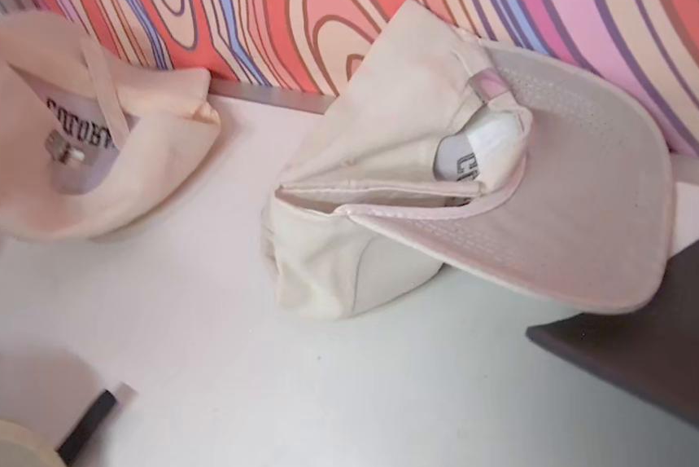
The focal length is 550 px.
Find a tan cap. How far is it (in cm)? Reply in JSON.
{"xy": [486, 195], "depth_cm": 27.9}
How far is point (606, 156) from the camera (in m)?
0.31
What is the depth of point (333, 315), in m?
0.31
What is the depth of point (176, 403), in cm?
32.2
